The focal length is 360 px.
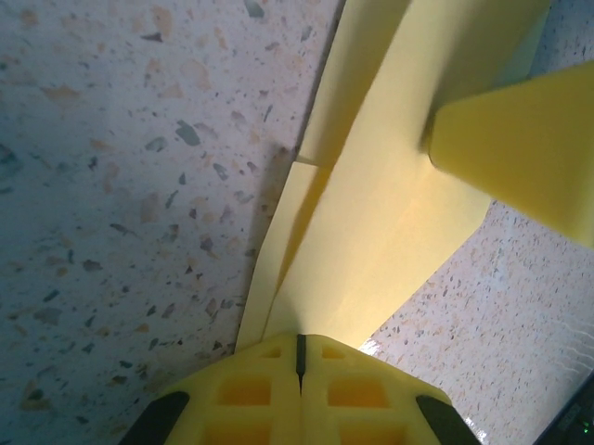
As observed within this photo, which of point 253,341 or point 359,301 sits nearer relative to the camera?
point 253,341

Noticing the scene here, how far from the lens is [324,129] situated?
0.267 ft

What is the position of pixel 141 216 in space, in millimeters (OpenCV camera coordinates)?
(-27, -1, 63)

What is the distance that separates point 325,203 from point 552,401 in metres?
0.343

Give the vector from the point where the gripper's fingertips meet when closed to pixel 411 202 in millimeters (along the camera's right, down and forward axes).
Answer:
(33, -40, 14)

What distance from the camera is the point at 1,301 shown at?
54 millimetres

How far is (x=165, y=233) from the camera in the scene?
0.219ft

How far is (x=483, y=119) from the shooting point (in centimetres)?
7.8

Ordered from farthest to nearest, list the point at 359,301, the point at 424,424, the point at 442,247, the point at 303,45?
the point at 442,247 > the point at 359,301 > the point at 303,45 > the point at 424,424

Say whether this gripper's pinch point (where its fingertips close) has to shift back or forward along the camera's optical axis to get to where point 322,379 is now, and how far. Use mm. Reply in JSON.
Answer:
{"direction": "back", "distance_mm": 25}

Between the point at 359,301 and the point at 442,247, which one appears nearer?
the point at 359,301

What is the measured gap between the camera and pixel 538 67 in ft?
0.461

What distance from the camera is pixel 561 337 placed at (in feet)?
0.881

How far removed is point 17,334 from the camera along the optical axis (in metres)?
0.056

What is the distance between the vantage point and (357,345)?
4.43 inches

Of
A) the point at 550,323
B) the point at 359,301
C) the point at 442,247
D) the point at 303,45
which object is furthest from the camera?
the point at 550,323

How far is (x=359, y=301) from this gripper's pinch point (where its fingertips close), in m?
0.024

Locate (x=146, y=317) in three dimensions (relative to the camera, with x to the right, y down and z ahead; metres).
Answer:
(-0.029, 0.018, 0.068)

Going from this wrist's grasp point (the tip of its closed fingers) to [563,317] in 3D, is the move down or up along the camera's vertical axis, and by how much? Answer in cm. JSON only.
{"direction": "down", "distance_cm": 3.5}

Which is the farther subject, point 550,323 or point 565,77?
point 550,323

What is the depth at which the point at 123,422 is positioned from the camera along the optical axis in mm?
71

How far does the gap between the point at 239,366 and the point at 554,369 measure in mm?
311

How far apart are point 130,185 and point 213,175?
1.5 centimetres

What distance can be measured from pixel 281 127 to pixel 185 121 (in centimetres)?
2.1

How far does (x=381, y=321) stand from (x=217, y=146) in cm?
7.9

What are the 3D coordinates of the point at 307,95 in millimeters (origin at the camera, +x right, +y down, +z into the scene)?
(2, -27, 79)
